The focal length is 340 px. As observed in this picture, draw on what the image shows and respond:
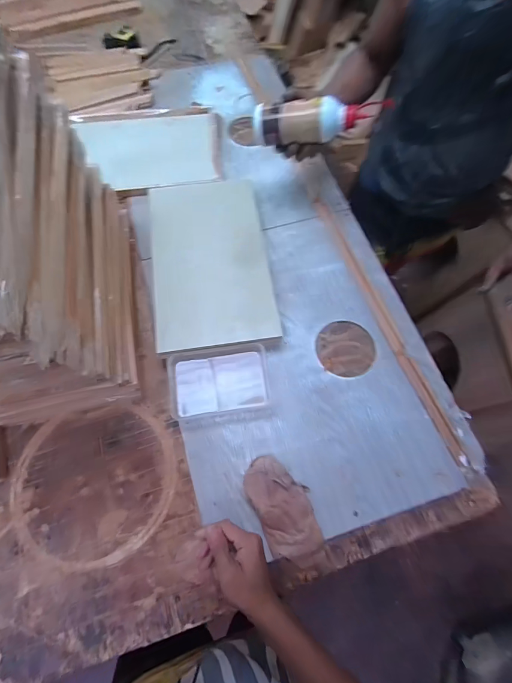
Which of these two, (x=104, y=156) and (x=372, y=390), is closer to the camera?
(x=372, y=390)

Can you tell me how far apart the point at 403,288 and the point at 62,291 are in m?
1.581

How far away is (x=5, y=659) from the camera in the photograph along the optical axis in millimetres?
475

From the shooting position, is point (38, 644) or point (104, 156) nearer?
point (38, 644)

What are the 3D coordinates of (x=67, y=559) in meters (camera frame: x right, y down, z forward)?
(-0.284, 0.327, 0.516)

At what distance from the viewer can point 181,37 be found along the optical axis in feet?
3.386

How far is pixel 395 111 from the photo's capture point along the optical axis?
0.723 metres

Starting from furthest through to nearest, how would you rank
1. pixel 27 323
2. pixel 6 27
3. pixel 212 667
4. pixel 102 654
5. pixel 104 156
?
1. pixel 6 27
2. pixel 104 156
3. pixel 102 654
4. pixel 212 667
5. pixel 27 323

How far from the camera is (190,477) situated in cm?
56.7

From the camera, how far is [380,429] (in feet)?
1.928

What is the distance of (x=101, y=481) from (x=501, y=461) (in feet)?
4.591

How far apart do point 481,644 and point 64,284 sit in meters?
1.482

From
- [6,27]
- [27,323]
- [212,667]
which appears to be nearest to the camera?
[27,323]

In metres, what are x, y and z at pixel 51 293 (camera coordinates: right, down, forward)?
(-0.222, -0.052, 0.373)

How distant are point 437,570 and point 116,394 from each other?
1270 mm

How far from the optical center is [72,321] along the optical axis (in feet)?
1.378

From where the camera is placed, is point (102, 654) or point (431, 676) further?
point (431, 676)

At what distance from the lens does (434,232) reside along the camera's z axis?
3.093 ft

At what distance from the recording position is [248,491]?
0.533 meters

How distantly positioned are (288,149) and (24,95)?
1.412 ft

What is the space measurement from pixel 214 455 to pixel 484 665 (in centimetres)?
117.1

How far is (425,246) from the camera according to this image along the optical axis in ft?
3.332

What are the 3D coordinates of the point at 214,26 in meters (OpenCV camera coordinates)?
(-0.125, -0.959, 1.044)
